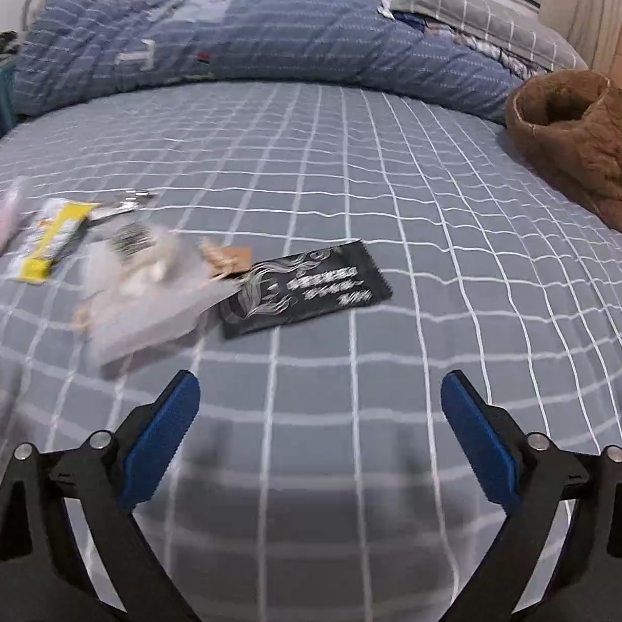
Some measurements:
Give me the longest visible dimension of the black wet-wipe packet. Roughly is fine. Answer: Around 0.12 meters, longest side.
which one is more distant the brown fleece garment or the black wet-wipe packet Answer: The brown fleece garment is further.
